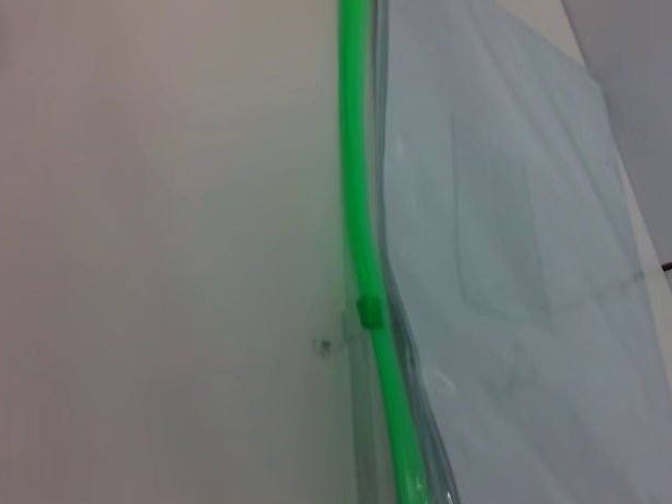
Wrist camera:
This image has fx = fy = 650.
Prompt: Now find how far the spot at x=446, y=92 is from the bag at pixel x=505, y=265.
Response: My estimate is 9.2 cm.

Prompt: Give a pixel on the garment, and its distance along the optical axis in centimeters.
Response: I don't see the garment anywhere in the frame.

